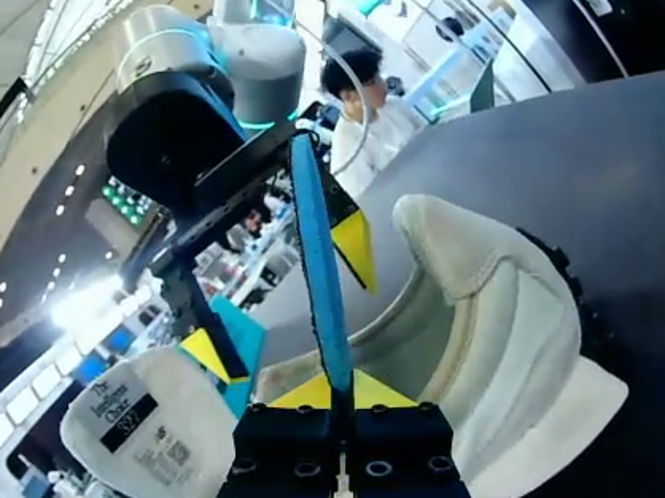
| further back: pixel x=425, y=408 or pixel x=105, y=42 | Pixel x=105, y=42 |
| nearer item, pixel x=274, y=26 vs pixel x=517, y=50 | Pixel x=274, y=26 |
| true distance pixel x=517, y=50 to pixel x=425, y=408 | 1.90 meters |
